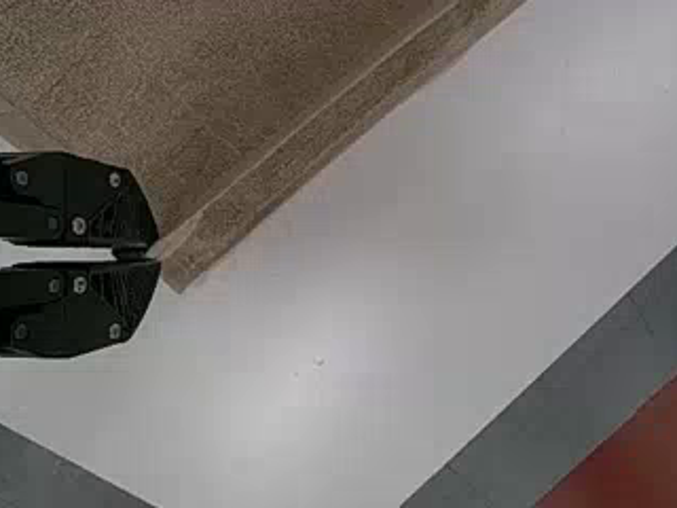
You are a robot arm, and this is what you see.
<question>From the camera, how far is the spot at pixel x=159, y=420?</question>
<answer>302 mm.</answer>
<question>In the actual world, the spot at pixel x=216, y=443 is how far from the spot at pixel x=635, y=322?</question>
<answer>1701 mm.</answer>
<question>Tell me how far it is between the spot at pixel x=159, y=420 and the spot at pixel x=553, y=109.</question>
<answer>342 mm.</answer>
<question>I'd like the distance from the camera to the spot at pixel x=553, y=109.</question>
<answer>322 mm.</answer>
<question>What is the depth value of the spot at pixel x=216, y=443?</question>
<answer>321 mm.</answer>
<question>Can you estimate how far the spot at pixel x=646, y=411 is from the spot at pixel x=455, y=280?</question>
<answer>1904 mm.</answer>
